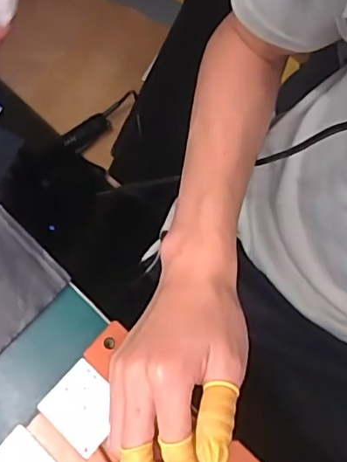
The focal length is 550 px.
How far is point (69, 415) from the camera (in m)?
0.378
